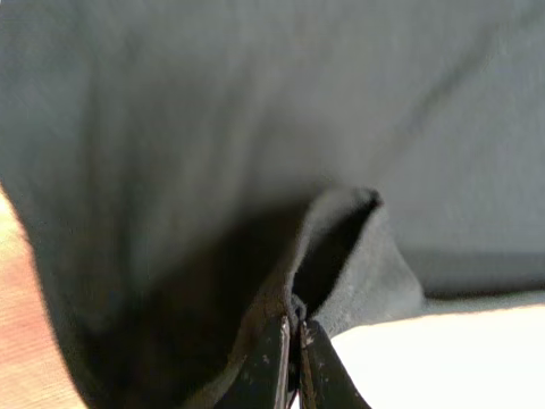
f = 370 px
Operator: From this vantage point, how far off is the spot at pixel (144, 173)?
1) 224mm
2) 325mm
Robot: 1
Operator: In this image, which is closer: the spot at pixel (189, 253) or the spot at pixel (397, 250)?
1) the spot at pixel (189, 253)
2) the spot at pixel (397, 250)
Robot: 1
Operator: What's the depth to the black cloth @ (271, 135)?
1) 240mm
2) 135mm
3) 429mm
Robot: 1
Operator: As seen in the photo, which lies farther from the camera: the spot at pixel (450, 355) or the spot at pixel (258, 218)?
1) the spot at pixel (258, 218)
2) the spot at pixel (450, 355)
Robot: 2
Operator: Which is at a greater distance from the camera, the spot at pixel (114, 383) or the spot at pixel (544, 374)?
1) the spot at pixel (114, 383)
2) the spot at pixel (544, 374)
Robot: 2
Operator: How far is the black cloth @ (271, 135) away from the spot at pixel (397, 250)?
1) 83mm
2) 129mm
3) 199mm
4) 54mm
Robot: 2
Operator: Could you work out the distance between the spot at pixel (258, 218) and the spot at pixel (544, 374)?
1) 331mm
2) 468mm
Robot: 1
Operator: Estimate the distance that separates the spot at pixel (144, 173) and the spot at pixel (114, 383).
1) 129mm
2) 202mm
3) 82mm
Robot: 1
